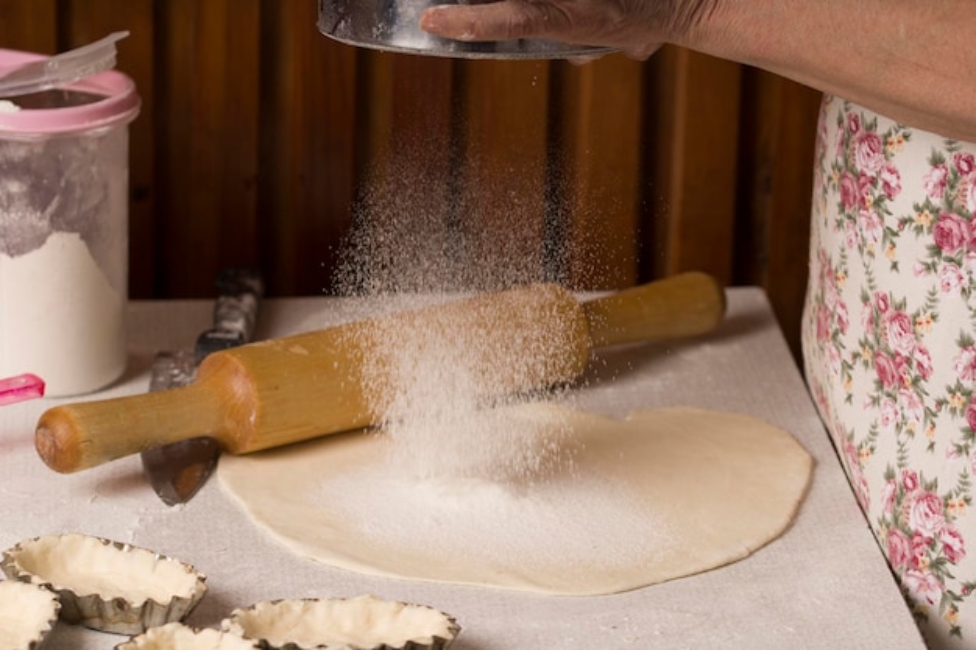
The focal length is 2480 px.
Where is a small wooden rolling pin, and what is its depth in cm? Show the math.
Position in the image: (359, 362)
Edges: (36, 441), (724, 296)
Size in the image = sqrt((724 - 36)**2 + (441 - 296)**2) = 703 px
Real size ~ 39.0 cm
Depth = focal length * real size / size in the image = 2480 * 39.0 / 703 = 137.6 cm
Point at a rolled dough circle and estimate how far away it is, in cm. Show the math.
Position in the image: (546, 521)
Edges: (251, 516), (803, 493)
Size in the image = sqrt((803 - 251)**2 + (516 - 493)**2) = 552 px
Real size ~ 29.3 cm
Depth = focal length * real size / size in the image = 2480 * 29.3 / 552 = 131.6 cm
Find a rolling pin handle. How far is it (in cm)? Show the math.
Position in the image: (657, 310)
Edges: (590, 325), (724, 296)
Size in the image = sqrt((724 - 590)**2 + (325 - 296)**2) = 137 px
Real size ~ 8.5 cm
Depth = focal length * real size / size in the image = 2480 * 8.5 / 137 = 153.9 cm
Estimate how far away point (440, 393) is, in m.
1.362
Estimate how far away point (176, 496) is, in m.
1.315
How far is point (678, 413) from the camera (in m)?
1.452
